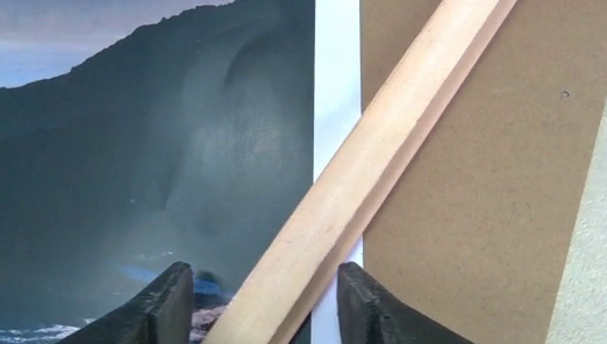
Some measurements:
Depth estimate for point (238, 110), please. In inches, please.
6.9 in
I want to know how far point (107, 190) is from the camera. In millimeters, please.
166 mm
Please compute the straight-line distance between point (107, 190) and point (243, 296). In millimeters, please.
62 mm
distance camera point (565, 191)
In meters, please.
0.173 m
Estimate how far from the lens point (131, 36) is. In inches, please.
7.2 in
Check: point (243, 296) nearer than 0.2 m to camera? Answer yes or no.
yes
